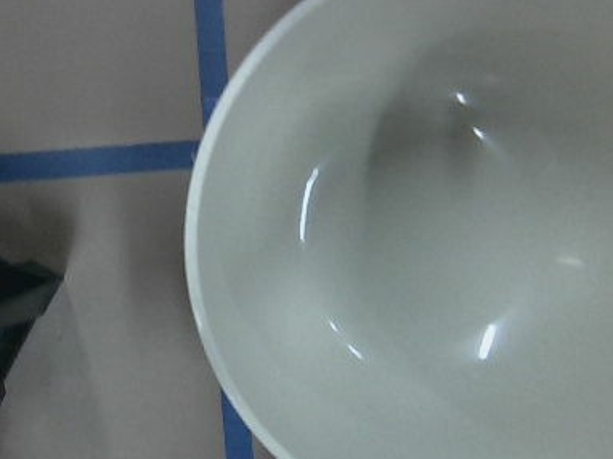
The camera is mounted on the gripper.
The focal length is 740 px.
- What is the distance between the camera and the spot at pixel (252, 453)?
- 26.8 centimetres
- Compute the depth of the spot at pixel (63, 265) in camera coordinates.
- 26.0 centimetres
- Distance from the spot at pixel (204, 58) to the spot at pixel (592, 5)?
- 12.3 centimetres
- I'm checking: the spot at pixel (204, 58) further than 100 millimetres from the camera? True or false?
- true
